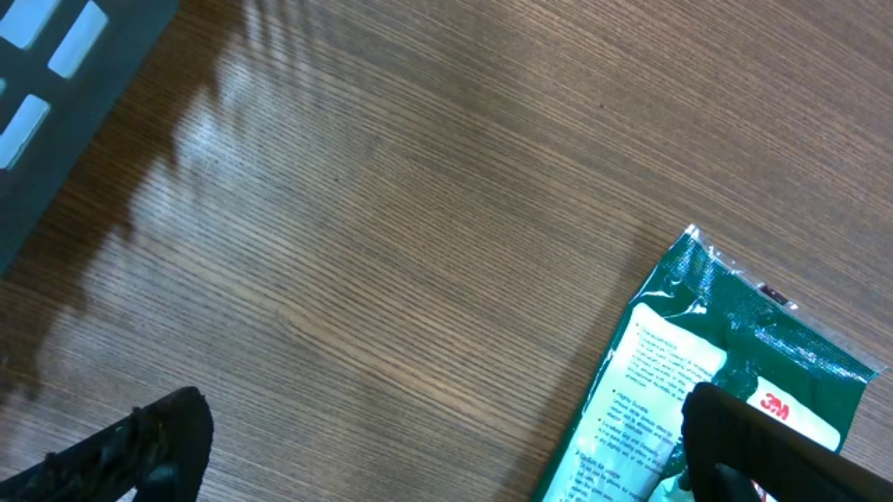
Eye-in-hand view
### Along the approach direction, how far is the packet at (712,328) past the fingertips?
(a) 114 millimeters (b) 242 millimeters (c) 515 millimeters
a

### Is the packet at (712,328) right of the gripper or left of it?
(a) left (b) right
b

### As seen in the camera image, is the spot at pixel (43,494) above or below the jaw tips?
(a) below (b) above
a

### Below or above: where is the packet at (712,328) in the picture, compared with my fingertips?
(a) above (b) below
a

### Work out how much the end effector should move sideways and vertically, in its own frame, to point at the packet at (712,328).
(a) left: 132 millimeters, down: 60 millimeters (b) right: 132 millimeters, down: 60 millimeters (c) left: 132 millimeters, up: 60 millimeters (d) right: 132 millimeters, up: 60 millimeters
b

